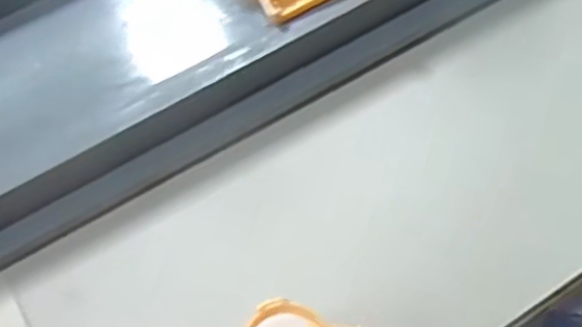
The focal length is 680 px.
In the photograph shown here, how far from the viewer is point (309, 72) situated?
1.051 ft

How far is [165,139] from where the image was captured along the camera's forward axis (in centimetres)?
31.5

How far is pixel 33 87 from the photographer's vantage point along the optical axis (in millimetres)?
388

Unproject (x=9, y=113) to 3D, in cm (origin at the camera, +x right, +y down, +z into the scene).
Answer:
(-15.3, -2.8, 39.2)

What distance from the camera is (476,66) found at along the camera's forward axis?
333mm

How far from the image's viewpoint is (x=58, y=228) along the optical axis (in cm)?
32.2

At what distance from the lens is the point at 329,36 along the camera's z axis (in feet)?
1.024

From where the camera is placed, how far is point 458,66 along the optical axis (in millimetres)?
334

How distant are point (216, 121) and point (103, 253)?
0.078 m

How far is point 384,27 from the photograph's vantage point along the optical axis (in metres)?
0.322

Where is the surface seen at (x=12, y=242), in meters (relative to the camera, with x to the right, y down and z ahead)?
(-0.120, 0.034, 0.317)

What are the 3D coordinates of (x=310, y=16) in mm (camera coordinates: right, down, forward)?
(10, -67, 306)

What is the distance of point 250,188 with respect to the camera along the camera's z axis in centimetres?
32.6
